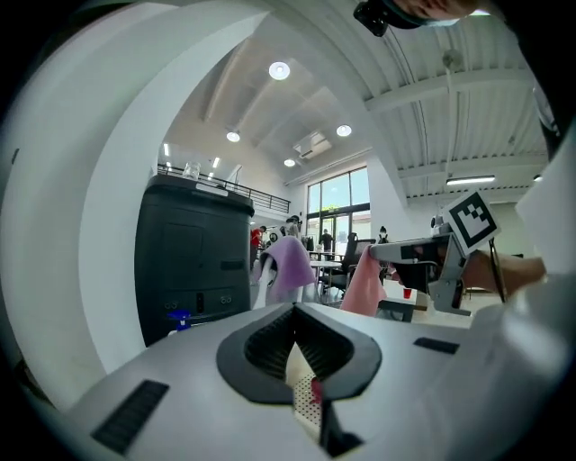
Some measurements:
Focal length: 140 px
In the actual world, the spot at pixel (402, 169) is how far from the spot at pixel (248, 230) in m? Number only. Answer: 3.4
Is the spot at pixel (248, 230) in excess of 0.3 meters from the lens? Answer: yes
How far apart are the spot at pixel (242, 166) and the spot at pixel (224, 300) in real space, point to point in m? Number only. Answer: 6.2
